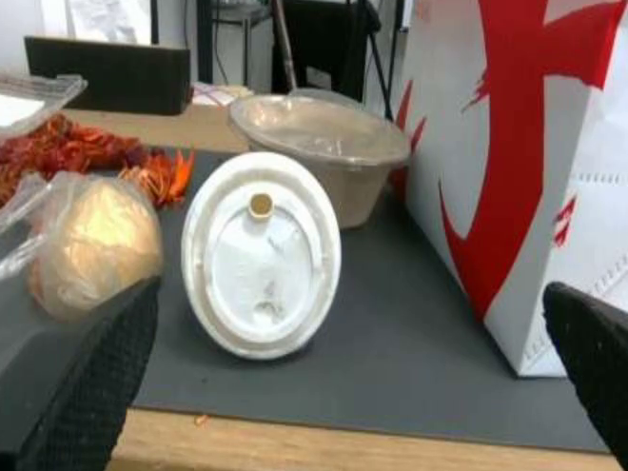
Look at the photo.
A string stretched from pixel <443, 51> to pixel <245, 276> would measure 0.204 m.
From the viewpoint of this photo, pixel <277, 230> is 0.254 m away.
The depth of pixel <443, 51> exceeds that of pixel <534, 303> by 0.097 m.
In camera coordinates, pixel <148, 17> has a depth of 0.747 m.
